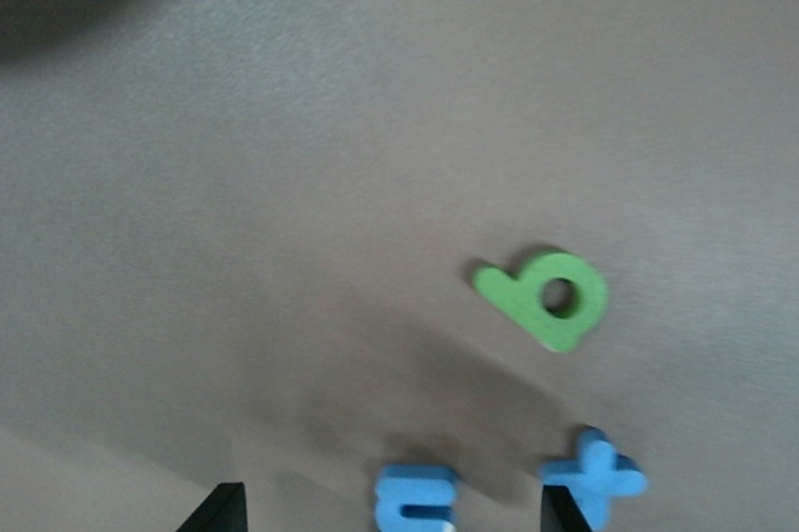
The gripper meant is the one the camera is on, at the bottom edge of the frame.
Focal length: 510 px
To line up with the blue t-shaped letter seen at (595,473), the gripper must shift right.
